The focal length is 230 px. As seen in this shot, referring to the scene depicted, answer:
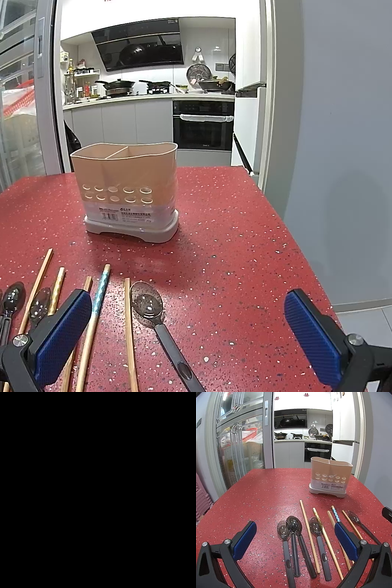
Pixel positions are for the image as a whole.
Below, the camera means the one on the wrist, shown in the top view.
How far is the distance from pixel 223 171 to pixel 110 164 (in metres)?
0.398

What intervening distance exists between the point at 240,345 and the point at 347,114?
1.815 feet

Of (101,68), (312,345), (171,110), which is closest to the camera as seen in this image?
(312,345)

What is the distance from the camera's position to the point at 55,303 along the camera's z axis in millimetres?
203

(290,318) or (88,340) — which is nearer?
(290,318)

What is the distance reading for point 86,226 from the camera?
0.342 metres

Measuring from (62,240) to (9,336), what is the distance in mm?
188

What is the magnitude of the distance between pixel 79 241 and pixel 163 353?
0.760 ft

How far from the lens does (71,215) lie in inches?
15.69

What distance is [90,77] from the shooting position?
2.170 metres

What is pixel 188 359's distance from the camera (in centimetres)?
16.4

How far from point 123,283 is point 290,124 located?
0.475 metres

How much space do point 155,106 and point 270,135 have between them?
1.631m

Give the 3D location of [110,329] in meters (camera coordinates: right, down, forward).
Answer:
(-0.086, 0.132, 0.188)

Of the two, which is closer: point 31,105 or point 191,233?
point 191,233

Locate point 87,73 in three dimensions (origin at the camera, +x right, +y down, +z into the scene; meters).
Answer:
(-1.185, -1.437, 2.103)

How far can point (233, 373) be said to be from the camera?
5.94 inches

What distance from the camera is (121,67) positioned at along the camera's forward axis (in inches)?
85.27

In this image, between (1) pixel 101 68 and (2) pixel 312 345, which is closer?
(2) pixel 312 345

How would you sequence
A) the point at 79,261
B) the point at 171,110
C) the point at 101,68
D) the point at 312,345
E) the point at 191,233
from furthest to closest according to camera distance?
the point at 101,68 > the point at 171,110 > the point at 191,233 > the point at 79,261 > the point at 312,345

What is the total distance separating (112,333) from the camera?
0.184 metres

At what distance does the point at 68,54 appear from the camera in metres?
1.948

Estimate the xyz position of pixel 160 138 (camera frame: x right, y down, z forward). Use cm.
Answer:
(-31.0, -52.8, 202.8)
